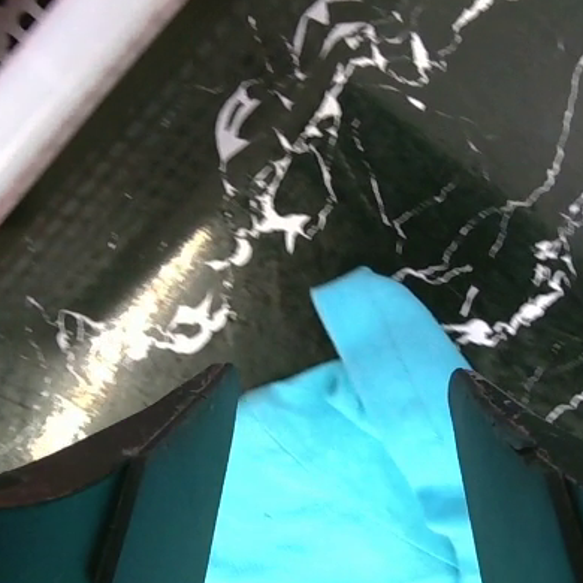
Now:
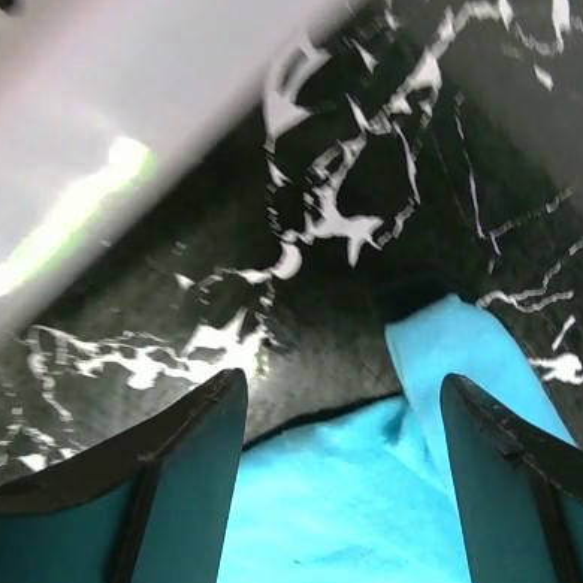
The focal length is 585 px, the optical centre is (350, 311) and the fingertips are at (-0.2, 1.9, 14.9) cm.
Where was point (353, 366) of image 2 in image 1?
[298, 335]
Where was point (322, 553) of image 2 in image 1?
[288, 507]
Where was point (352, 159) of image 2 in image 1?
[282, 172]
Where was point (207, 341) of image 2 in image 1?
[185, 318]
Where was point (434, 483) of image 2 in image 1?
[375, 436]
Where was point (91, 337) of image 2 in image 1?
[101, 318]
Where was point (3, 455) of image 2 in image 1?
[36, 417]
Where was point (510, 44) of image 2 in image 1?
[387, 82]
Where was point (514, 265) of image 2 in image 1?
[418, 245]
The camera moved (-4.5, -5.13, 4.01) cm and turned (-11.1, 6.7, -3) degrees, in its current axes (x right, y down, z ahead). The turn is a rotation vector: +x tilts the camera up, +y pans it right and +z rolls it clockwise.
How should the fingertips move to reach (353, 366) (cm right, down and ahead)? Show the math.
Same point in image 1: (298, 335)
Lens distortion: small
Corrected for the turn = (298, 335) rotated by (11.1, -6.7, 3) degrees = (229, 216)
Disparity in y = 216 - 366 = -150 px
Pixels from centre = 216 - 311 = -95 px
Depth = (focal length * move down - pixels from centre * move ahead) / disparity = (585 * (-5.13) - (-95) * 4.01) / (-150) = (-3001.05 - (-380.95)) / (-150) = -2620.1 / (-150) = 17.5 cm
Right of the camera = (x - centre x) * depth / focal length = (353 - 350) * 17.5 / 585 = 0.1 cm
Down from the camera = (y - centre y) * depth / focal length = (366 - 311) * 17.5 / 585 = 1.6 cm
Offset = (right, down, depth) - fingertips = (0.1, 1.6, 17.5) - (-0.2, 1.9, 14.9) = (0.3, -0.3, 2.6) cm
Between the fingers? no
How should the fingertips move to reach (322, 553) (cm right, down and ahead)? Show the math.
Same point in image 1: (288, 507)
Lens distortion: small
Corrected for the turn = (288, 507) rotated by (11.1, -6.7, 3) degrees = (215, 385)
Disparity in y = 385 - 553 = -168 px
Pixels from centre = 385 - 311 = 74 px
Depth = (focal length * move down - pixels from centre * move ahead) / disparity = (585 * (-5.13) - 74 * 4.01) / (-168) = (-3001.05 - 296.74) / (-168) = -3297.79 / (-168) = 19.6 cm
Right of the camera = (x - centre x) * depth / focal length = (322 - 350) * 19.6 / 585 = -0.9 cm
Down from the camera = (y - centre y) * depth / focal length = (553 - 311) * 19.6 / 585 = 8.1 cm
Offset = (right, down, depth) - fingertips = (-0.9, 8.1, 19.6) - (-0.2, 1.9, 14.9) = (-0.7, 6.2, 4.7) cm
Between the fingers? no
